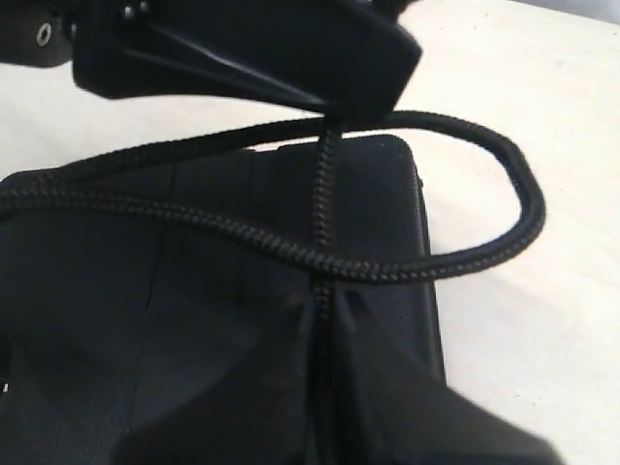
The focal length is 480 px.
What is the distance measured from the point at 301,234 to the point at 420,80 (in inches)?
6.85

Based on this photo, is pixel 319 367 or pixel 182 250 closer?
pixel 319 367

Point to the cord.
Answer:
(325, 203)

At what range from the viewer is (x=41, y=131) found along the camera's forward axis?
370 mm

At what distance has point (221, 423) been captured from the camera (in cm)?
6.0

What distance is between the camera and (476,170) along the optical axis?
277 mm

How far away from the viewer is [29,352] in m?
0.200

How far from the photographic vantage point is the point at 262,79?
10.8cm

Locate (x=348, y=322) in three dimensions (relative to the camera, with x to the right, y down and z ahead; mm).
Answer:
(8, 22, 97)

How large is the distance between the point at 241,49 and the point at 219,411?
73mm

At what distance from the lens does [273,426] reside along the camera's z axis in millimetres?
59

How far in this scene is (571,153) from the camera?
0.269 meters

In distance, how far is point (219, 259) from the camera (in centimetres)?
20.4

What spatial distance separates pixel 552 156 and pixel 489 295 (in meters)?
0.093

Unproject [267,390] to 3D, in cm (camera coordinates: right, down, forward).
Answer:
(-0.6, 2.6, 7.1)

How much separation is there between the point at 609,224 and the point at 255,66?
0.218 m

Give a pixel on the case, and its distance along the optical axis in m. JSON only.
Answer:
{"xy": [194, 291], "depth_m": 0.199}

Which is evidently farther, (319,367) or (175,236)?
(175,236)

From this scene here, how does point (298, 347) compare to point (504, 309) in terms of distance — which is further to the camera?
point (504, 309)
